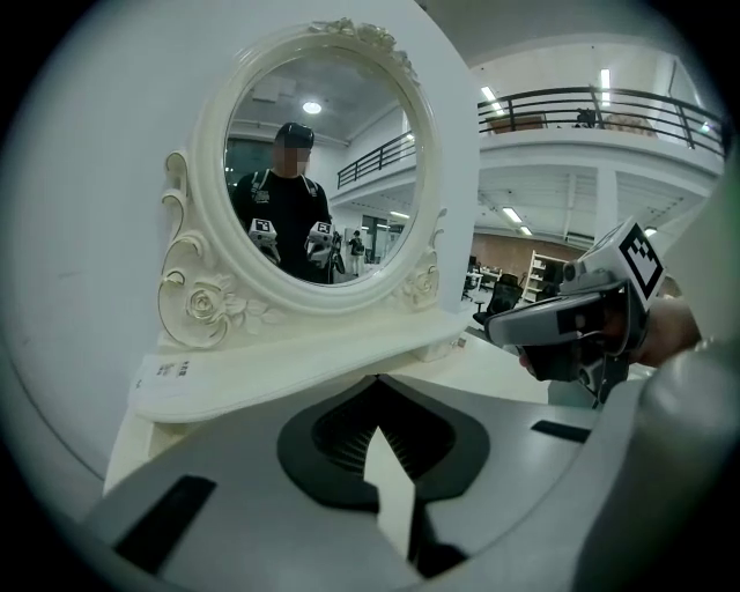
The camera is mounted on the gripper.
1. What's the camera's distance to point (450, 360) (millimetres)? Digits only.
451
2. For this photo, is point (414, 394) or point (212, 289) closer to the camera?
point (414, 394)
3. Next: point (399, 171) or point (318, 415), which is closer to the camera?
point (318, 415)
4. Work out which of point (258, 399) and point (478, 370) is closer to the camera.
point (258, 399)
